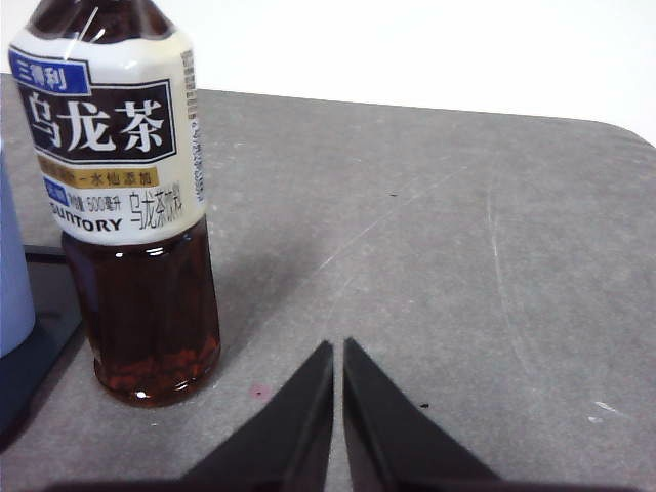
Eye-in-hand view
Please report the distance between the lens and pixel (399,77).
67.5 cm
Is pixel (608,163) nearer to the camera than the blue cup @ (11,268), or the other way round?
the blue cup @ (11,268)
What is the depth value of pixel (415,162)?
52.7 cm
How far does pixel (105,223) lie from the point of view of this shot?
17.7 cm
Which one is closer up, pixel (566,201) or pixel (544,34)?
pixel (566,201)
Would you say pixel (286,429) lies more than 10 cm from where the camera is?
no
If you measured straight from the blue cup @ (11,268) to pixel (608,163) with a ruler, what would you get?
61.7 cm
